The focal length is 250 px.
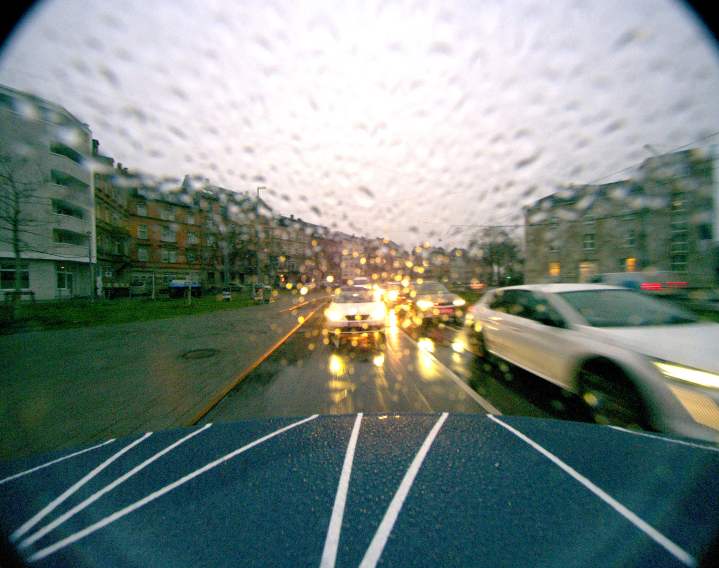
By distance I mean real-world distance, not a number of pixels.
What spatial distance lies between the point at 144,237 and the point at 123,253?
29.9 ft

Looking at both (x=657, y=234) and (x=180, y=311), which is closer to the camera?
(x=180, y=311)

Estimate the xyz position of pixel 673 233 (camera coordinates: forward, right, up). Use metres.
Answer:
(28.97, 35.83, 6.14)

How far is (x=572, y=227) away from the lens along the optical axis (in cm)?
3521

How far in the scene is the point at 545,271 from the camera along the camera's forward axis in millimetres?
37153

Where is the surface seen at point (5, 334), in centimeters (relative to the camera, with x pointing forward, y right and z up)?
(767, -1079, -146)

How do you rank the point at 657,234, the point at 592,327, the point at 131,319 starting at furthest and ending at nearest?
the point at 657,234, the point at 131,319, the point at 592,327

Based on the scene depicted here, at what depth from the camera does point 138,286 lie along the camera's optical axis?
32.7 m

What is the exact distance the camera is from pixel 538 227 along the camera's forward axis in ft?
123

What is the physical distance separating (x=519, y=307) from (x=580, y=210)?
140 ft

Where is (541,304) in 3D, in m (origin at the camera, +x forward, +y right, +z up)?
(3.57, 2.55, -0.25)

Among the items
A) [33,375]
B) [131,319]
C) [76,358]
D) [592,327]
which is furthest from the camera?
[131,319]

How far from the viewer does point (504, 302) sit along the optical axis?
4.46 m

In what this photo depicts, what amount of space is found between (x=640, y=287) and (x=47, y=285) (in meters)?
47.2

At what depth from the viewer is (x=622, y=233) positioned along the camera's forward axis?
107 ft

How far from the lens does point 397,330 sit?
8938mm

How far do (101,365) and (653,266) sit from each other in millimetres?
47079

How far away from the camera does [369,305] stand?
8467 millimetres

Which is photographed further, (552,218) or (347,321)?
(552,218)

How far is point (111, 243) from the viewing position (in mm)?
32839

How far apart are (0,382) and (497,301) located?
8.44m

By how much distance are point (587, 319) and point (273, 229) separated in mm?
64242
